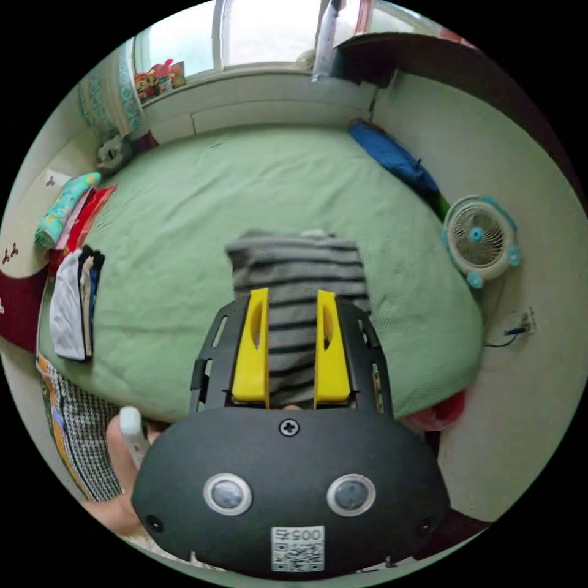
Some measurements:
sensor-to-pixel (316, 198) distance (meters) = 0.490
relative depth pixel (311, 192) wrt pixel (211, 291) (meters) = 0.146
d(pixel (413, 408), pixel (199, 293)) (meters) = 0.580
